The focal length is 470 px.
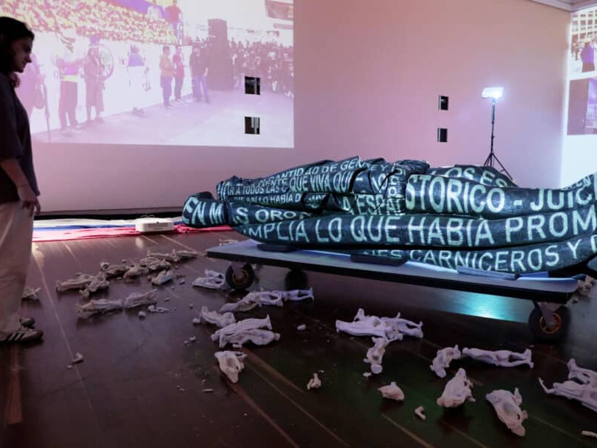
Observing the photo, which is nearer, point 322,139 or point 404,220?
point 404,220

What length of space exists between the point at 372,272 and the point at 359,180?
0.35 m

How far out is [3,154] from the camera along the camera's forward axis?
1.30 metres

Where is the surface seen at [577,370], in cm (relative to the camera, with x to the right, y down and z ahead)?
(70, 37, 118)

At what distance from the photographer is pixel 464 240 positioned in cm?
154

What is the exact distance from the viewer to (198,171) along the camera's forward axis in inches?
205

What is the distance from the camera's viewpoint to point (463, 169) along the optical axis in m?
1.69

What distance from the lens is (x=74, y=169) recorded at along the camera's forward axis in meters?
4.61

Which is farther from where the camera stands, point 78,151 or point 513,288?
point 78,151

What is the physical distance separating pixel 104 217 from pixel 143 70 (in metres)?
1.61

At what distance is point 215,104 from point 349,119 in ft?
6.06

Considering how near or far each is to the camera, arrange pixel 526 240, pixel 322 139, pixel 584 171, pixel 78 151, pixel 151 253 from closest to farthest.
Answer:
pixel 526 240 → pixel 151 253 → pixel 78 151 → pixel 322 139 → pixel 584 171

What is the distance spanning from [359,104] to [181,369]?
543cm

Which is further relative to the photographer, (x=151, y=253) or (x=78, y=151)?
(x=78, y=151)

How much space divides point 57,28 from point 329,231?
396cm

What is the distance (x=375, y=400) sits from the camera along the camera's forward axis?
1.07 meters

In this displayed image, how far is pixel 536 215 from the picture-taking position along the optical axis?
1436 millimetres

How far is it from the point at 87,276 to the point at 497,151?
6.81 m

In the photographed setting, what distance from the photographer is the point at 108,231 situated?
3712mm

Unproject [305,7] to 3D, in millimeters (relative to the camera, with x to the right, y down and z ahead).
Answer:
(84, -2578, 5619)

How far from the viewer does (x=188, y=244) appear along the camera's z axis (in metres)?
3.19

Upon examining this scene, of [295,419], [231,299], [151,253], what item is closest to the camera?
[295,419]

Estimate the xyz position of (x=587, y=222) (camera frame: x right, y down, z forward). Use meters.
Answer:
(0.82, 0.00, 1.35)
